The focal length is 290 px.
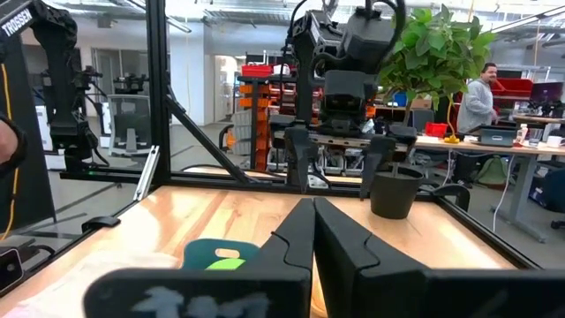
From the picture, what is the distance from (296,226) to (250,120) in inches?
100.76

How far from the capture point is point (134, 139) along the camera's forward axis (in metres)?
2.869

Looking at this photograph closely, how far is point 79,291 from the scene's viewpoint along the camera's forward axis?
33.8cm

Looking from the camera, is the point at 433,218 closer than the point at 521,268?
No

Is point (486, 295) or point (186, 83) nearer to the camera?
point (486, 295)

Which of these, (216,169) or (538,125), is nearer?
(216,169)

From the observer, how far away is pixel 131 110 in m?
3.033

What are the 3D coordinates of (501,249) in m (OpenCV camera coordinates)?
(0.380, 0.155, 0.494)

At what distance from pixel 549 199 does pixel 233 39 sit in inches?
182.75

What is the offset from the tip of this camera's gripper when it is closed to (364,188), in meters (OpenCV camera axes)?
(0.081, 0.014, 0.218)

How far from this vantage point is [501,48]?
14.728 ft

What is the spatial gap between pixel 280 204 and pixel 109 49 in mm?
4899

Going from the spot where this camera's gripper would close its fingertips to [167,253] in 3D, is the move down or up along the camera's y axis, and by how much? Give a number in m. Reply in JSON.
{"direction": "down", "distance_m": 0.128}

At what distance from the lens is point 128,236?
1.603 ft

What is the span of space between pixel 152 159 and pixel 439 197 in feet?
2.374

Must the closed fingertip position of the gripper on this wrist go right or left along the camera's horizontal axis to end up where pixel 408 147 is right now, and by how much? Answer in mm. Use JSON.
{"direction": "right", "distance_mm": 141}

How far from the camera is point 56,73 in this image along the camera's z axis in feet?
2.139

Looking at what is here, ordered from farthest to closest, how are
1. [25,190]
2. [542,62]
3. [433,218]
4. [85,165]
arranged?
1. [542,62]
2. [25,190]
3. [85,165]
4. [433,218]

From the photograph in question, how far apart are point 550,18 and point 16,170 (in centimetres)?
655.1

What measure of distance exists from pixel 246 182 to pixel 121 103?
2.898m

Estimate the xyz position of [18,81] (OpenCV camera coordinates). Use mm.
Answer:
(-1809, -534, 1930)

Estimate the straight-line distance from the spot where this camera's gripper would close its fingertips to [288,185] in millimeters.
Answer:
638

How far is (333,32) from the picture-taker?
50.0 cm

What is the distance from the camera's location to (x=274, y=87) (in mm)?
2396

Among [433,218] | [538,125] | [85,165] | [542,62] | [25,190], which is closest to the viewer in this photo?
[433,218]

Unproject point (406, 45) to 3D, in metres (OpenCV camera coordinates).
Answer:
(0.211, -0.198, 0.491)

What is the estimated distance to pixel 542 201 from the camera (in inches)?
114.56
